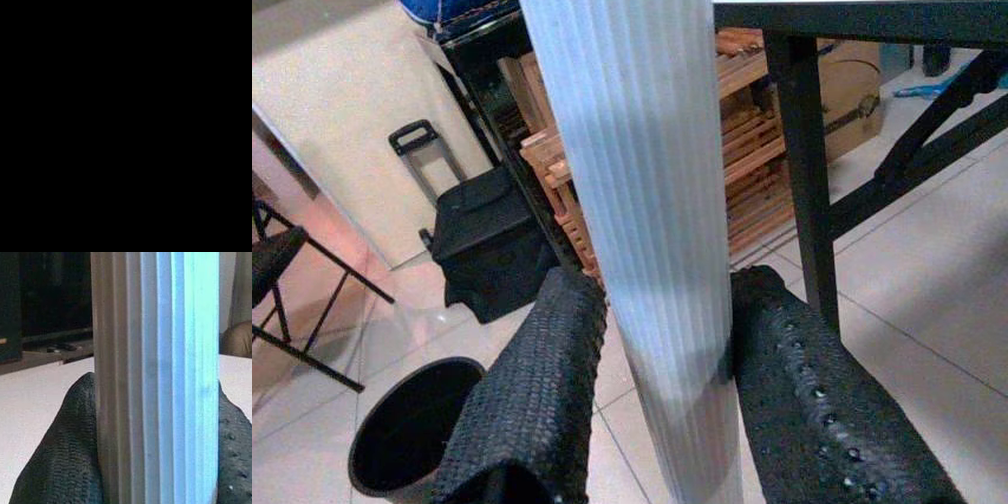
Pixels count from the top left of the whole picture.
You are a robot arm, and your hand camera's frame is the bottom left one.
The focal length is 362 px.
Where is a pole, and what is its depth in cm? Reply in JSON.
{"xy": [153, 330], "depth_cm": 5.8}
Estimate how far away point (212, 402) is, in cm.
6.3
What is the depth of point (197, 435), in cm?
6.0
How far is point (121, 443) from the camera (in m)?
0.06
